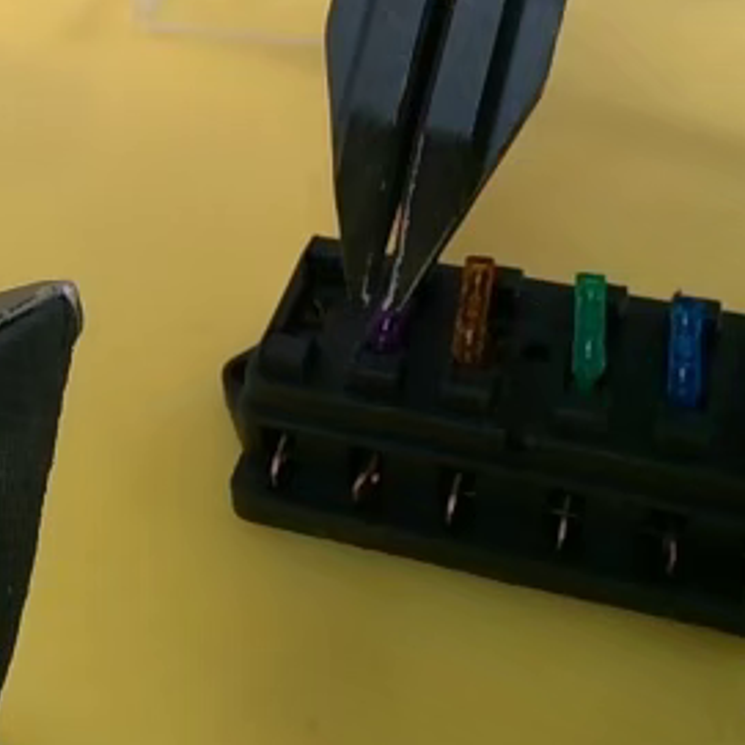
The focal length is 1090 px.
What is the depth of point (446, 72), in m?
0.16
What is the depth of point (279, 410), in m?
0.18
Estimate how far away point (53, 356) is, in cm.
9.7
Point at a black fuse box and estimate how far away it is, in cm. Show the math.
Pixel: (603, 493)
Edge pixels: (515, 580), (573, 328)
Apparent size = √((573 - 515)² + (580 - 328)²) = 259 px
True size ≈ 4.1 cm
Distance = focal length × true size / apparent size = 1090 × 4.1 / 259 = 17.3 cm
